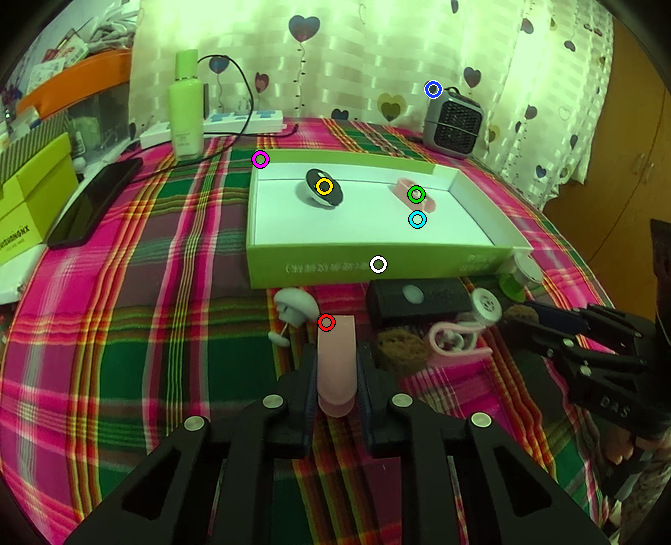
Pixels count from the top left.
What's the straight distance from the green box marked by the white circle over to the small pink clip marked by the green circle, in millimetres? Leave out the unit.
130
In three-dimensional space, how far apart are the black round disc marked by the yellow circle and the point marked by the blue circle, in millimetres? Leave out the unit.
523
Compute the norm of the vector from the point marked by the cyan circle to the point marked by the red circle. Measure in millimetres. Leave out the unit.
166
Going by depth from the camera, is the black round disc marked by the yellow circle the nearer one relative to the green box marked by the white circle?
no
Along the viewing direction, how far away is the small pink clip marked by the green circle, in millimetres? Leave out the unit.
245
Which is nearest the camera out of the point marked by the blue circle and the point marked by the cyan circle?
point marked by the cyan circle
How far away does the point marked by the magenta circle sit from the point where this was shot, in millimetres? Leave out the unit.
224
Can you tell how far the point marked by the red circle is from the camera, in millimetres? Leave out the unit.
122
